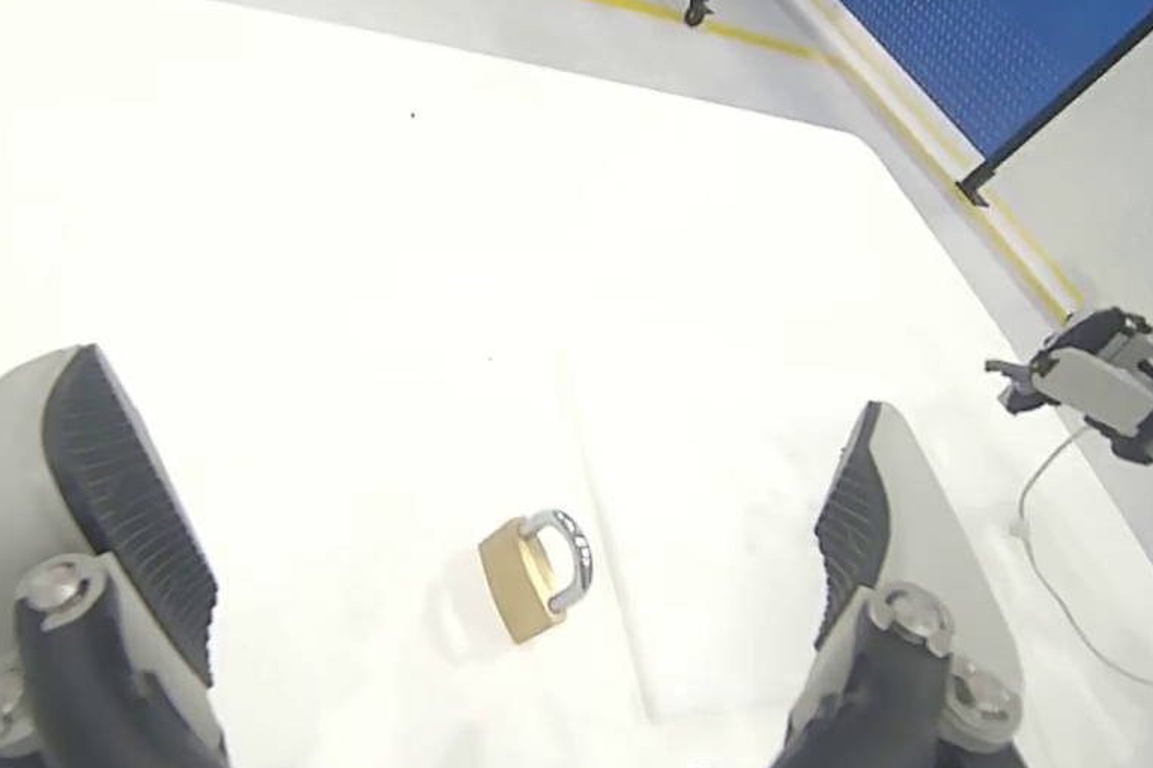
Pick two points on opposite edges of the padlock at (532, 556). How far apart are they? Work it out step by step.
Real size ≈ 4.4 cm
Edge pixels: (513, 517), (564, 619)
Size in the image = √((564 − 513)² + (619 − 517)²) = 114 px
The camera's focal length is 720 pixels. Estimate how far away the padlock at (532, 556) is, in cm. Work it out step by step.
Depth = focal length × real size / size in the image = 720 × 4.4 / 114 = 27.8 cm
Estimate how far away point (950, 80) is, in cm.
300.7
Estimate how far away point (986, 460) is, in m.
0.549
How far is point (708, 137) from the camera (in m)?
0.607
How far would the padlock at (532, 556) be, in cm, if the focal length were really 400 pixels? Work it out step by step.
Depth = focal length × real size / size in the image = 400 × 4.4 / 114 = 15.4 cm
